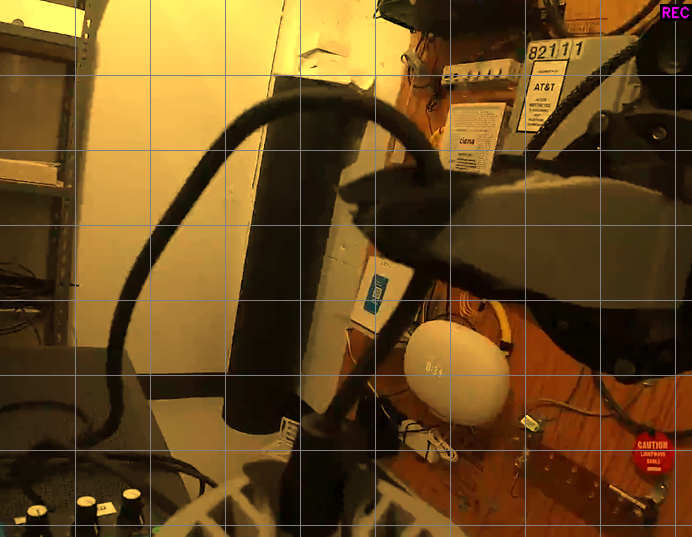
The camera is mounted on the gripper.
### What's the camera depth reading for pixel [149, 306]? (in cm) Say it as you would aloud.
One hundred seventy-six centimetres

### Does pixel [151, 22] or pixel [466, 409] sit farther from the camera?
Pixel [151, 22]

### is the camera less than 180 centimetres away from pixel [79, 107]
Yes

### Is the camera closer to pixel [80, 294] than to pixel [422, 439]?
No

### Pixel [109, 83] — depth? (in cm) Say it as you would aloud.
One hundred fifty-five centimetres

